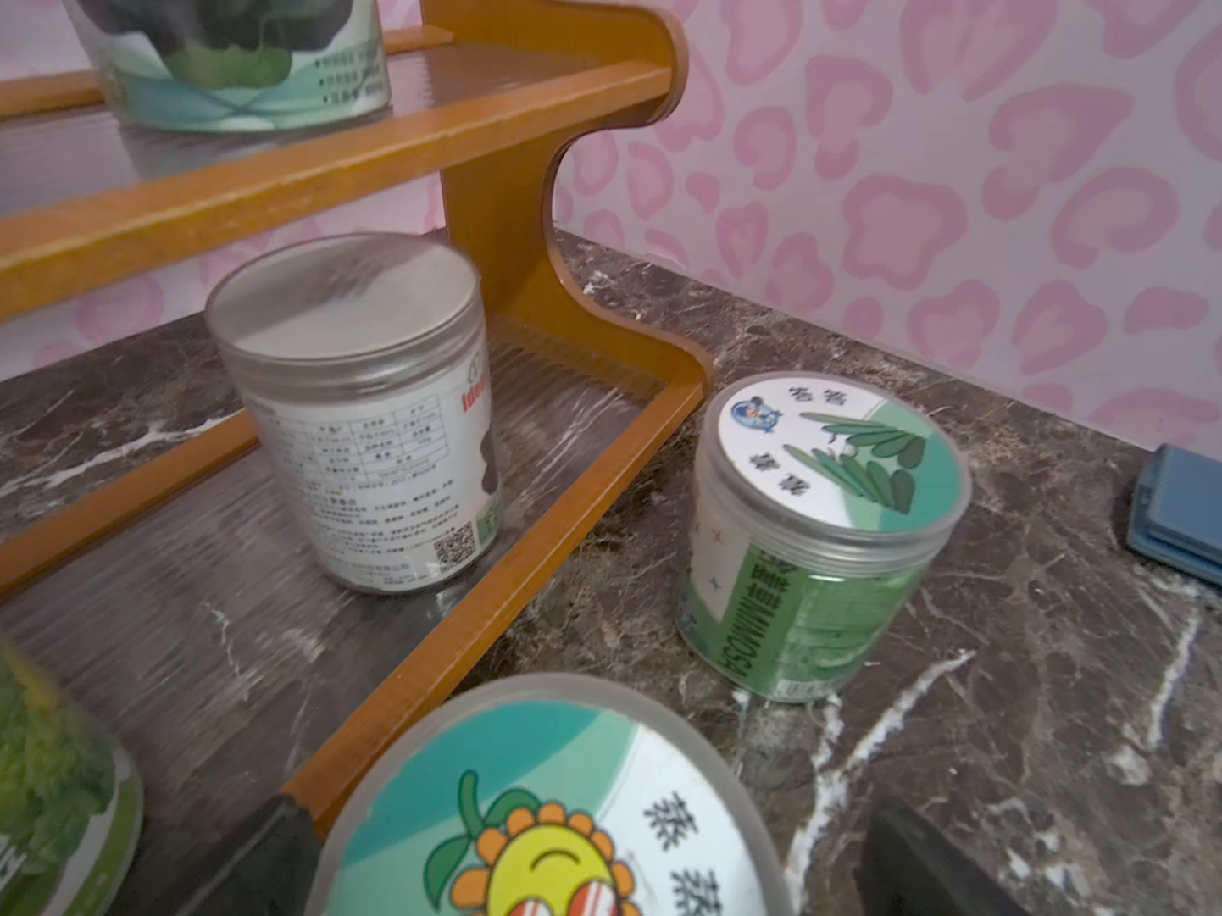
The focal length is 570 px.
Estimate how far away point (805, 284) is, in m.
0.51
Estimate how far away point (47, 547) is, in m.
0.23
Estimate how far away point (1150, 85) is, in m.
0.33
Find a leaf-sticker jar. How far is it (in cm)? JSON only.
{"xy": [830, 485], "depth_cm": 16.9}
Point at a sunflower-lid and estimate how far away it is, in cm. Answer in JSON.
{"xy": [547, 866], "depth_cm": 9.9}
